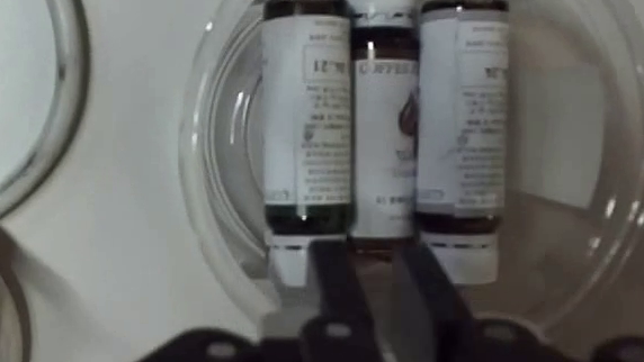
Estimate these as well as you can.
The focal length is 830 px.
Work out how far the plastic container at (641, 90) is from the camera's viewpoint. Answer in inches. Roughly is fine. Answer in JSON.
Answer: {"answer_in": 11}
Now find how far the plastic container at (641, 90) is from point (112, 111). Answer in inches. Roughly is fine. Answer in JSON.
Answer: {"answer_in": 7}
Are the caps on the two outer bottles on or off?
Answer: On
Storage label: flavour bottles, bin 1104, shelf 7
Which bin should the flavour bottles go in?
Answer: Bin 1104
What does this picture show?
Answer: A robot gripper is positioned over three small labelled bottles lying side by side in a round clear container on a pale surface.
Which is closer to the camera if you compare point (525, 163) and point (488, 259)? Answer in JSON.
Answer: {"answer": "point (488, 259)"}
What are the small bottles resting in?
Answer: A round clear container
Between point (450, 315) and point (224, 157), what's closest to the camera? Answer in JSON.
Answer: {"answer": "point (450, 315)"}
